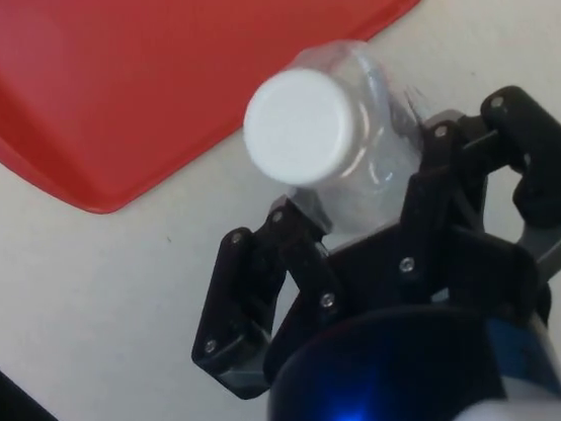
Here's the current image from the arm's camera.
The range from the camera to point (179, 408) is 69 cm.
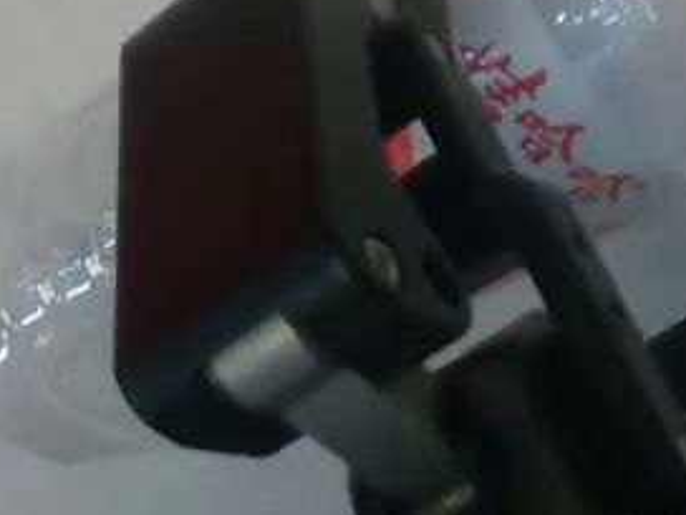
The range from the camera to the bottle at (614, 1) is 22 cm.
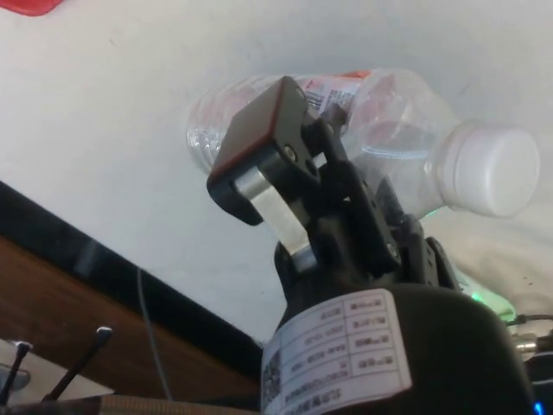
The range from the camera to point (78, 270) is 91 cm.
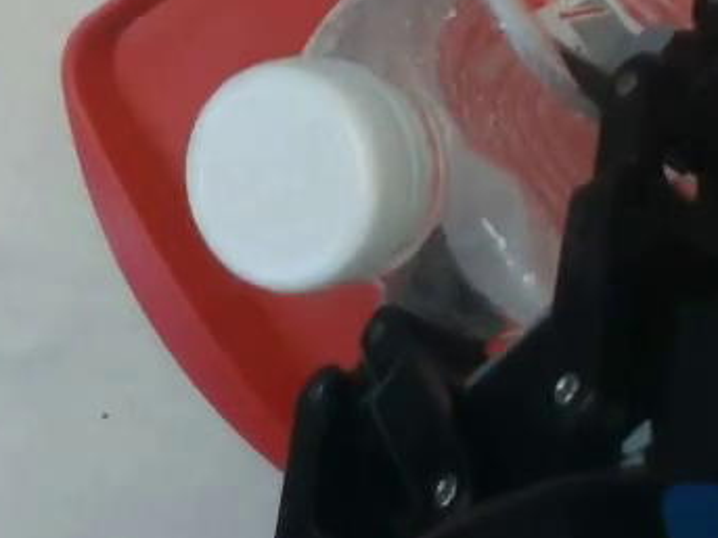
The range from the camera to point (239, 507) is 59 cm.
